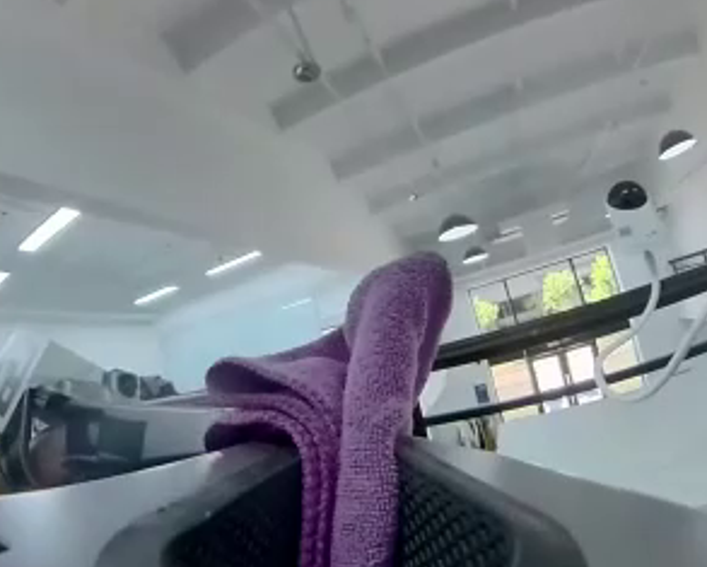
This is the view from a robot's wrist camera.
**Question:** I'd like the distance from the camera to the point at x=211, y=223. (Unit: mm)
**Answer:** 2973 mm, roughly.

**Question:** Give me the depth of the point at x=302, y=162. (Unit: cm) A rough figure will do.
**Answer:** It's about 472 cm away.

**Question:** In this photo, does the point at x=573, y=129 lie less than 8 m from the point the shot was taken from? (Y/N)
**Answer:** Y

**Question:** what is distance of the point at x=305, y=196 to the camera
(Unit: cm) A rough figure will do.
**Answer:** It's about 463 cm away.

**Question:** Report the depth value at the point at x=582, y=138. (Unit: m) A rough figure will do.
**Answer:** It's 5.55 m away.

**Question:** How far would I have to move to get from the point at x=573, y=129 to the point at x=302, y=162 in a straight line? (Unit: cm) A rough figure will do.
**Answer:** It's about 470 cm.

